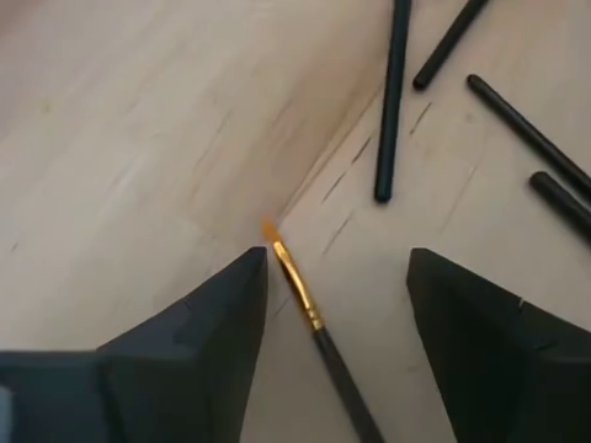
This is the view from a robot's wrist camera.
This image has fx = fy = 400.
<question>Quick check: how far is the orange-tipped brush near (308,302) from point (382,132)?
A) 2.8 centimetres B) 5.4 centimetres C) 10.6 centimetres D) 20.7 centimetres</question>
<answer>B) 5.4 centimetres</answer>
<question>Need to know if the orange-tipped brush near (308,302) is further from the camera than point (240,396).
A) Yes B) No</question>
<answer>A) Yes</answer>
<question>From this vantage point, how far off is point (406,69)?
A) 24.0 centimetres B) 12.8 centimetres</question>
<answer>B) 12.8 centimetres</answer>
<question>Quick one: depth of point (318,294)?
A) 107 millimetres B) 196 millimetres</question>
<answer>A) 107 millimetres</answer>
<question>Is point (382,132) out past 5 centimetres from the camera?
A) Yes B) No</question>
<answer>A) Yes</answer>
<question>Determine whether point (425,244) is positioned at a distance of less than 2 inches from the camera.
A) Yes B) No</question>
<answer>B) No</answer>
